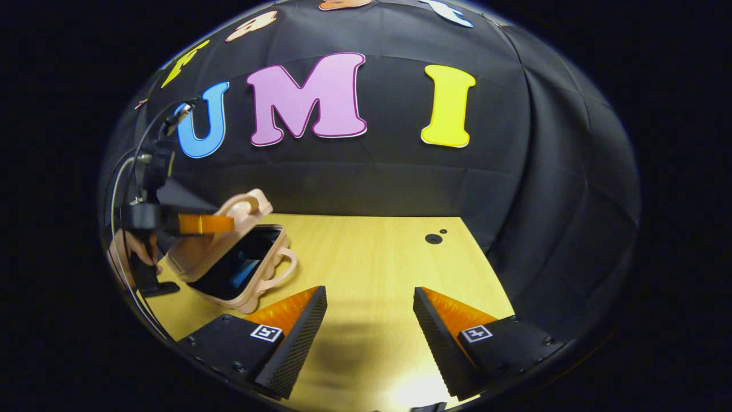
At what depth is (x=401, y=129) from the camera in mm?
459

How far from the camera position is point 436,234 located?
1.878ft

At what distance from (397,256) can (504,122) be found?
623 millimetres

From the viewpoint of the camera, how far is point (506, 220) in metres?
0.627

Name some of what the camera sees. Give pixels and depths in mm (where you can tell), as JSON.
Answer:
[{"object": "cable", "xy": [115, 189]}, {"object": "blue skin care product", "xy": [243, 273], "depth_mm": 399}, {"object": "wooden table", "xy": [372, 257], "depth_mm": 491}]

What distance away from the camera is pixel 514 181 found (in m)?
0.535

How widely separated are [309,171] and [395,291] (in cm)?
46.4

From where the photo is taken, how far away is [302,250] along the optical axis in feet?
1.693

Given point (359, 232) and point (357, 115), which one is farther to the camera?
point (359, 232)

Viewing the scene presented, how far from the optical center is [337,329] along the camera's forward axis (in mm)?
288

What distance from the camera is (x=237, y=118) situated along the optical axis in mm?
409

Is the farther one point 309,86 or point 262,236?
point 262,236

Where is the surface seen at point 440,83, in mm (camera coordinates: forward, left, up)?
(369, -210, 413)

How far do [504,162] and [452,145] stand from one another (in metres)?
0.239

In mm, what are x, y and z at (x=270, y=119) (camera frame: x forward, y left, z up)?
(428, 290, 313)

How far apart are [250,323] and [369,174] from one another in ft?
1.752

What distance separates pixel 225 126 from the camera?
0.417 metres

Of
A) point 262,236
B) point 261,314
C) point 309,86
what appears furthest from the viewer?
point 262,236
